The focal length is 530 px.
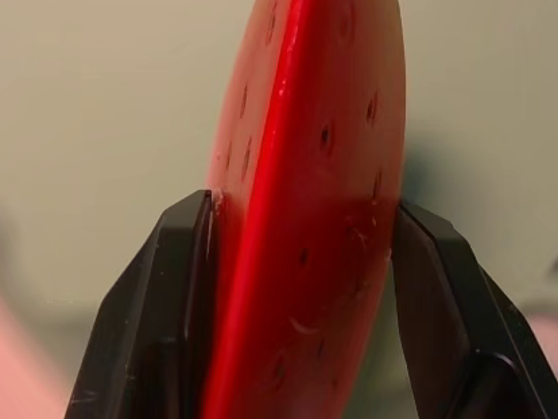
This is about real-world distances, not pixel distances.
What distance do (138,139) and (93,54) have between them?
36 mm

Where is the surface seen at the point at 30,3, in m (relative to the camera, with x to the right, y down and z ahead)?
(-0.092, -0.076, 0.188)

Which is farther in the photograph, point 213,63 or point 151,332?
point 213,63

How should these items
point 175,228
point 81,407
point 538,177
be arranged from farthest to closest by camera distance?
point 538,177 → point 175,228 → point 81,407

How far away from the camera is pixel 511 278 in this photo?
0.146m

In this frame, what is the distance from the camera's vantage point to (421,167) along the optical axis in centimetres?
15.4

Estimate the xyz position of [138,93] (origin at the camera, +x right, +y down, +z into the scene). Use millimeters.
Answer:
(-48, -39, 176)

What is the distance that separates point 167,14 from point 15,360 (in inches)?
5.25

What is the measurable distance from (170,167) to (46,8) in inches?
3.08

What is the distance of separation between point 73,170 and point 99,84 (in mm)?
31

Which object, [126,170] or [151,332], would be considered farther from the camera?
[126,170]

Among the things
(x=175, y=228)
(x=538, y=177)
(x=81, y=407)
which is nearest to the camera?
(x=81, y=407)

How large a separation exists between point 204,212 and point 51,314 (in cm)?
10.4

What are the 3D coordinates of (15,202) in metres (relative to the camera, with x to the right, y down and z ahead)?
(-0.095, -0.002, 0.188)

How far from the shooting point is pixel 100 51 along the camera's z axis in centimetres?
18.0

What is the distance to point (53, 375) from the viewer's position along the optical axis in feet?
0.601

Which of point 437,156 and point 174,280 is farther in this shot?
point 437,156

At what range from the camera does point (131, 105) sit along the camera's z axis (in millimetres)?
177

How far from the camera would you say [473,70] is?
0.150 metres

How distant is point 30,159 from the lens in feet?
0.611

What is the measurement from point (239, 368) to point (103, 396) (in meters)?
0.021

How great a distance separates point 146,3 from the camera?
17.6 centimetres

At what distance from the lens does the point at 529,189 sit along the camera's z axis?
14.5cm
